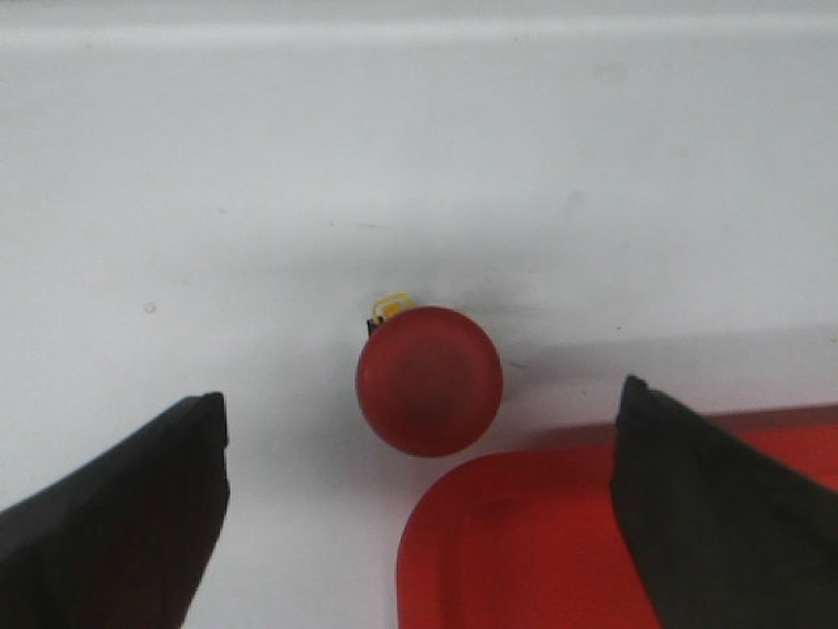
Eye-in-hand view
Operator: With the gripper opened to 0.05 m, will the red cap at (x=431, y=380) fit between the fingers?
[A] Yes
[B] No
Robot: A
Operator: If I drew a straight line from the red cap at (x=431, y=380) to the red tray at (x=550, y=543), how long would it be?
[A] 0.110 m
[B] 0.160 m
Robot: A
